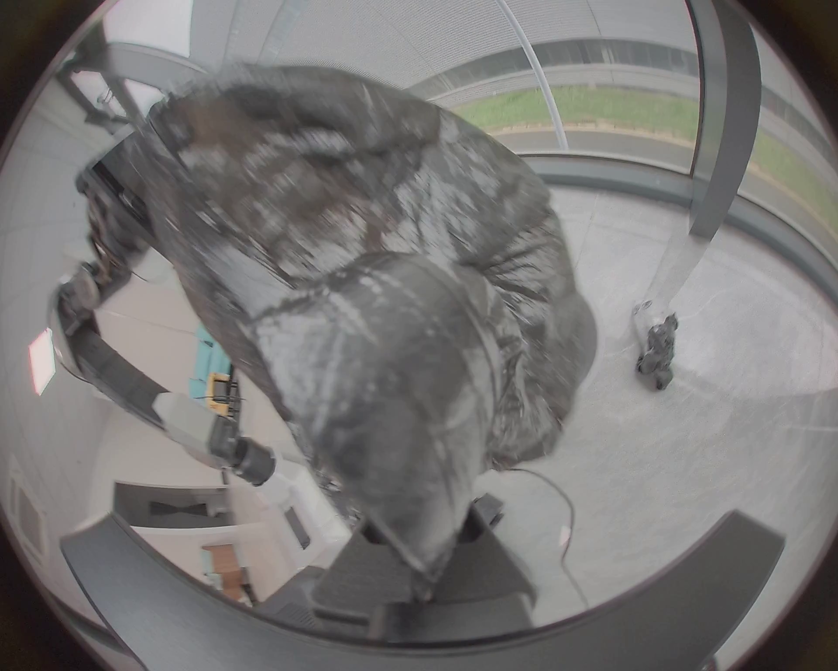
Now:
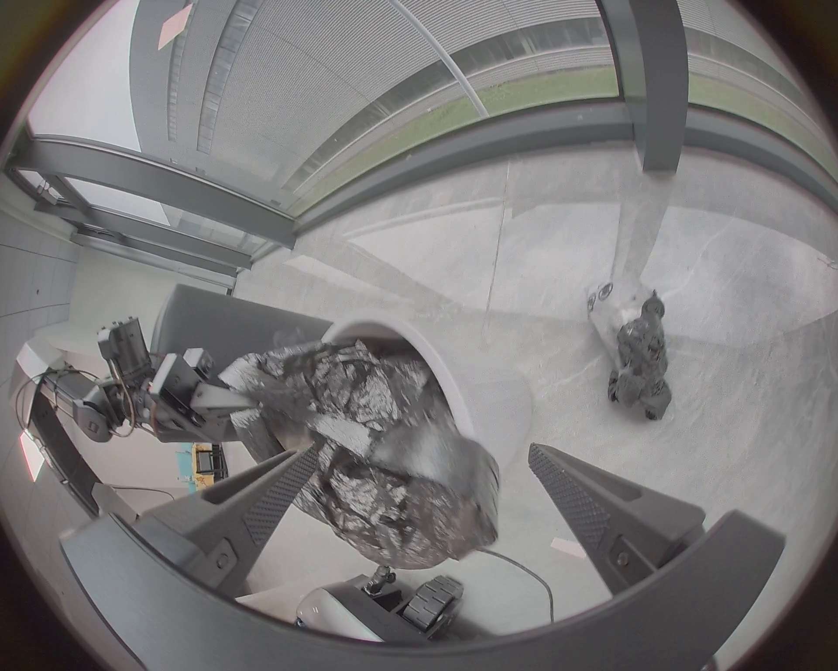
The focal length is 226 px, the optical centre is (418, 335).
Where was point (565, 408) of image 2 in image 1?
[607, 372]
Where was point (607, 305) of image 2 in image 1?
[646, 312]
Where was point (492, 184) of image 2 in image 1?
[582, 206]
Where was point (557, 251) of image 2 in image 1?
[620, 271]
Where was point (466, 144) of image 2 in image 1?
[568, 168]
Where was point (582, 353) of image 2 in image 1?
[623, 340]
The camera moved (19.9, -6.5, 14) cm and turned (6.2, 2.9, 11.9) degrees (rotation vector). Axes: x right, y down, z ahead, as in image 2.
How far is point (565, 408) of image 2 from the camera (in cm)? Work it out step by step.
Same point in image 1: (607, 372)
Lens distortion: too large to triangulate
Depth ≈ 28.6 cm
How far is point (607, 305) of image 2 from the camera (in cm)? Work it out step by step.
Same point in image 1: (646, 312)
Lens distortion: too large to triangulate
Depth ≈ 22.1 cm
